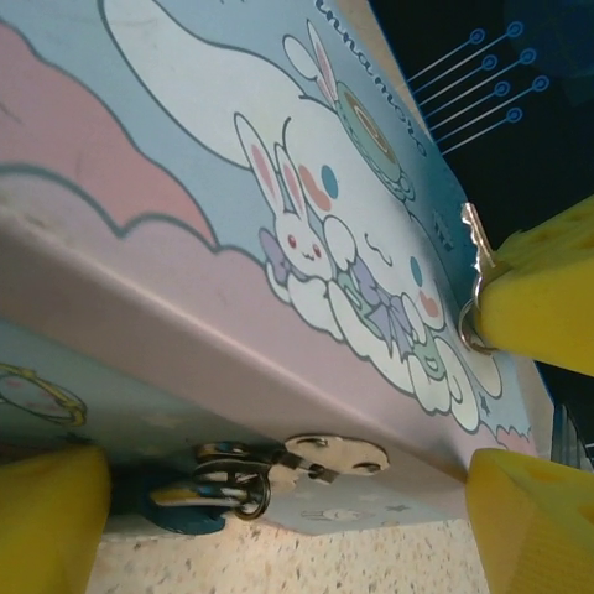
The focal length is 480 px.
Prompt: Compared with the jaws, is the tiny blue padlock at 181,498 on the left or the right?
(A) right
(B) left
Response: B

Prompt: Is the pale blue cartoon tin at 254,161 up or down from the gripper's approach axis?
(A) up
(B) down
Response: A

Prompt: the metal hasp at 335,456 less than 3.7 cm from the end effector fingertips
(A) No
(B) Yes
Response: B

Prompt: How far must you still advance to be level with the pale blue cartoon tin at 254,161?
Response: 0.006 m

